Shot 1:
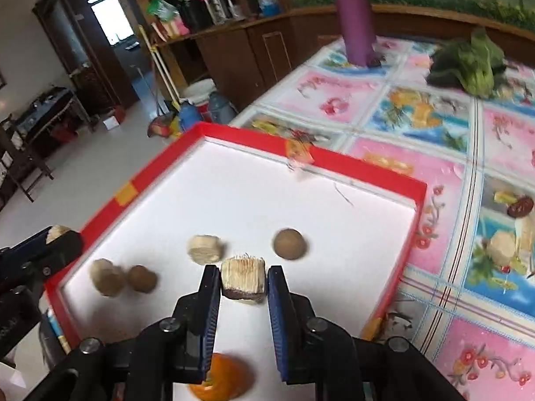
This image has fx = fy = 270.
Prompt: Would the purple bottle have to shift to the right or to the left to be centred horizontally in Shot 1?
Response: left

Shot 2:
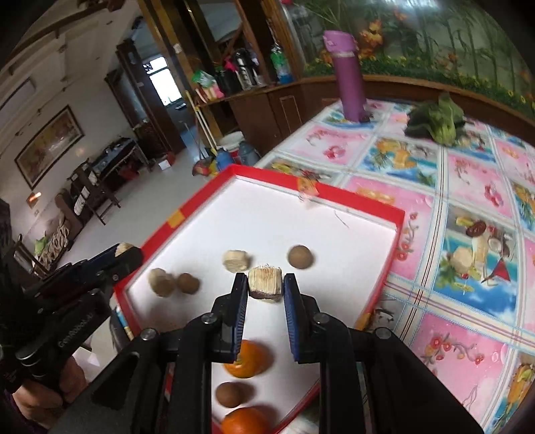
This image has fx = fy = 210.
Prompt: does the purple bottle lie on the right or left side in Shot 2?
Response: right

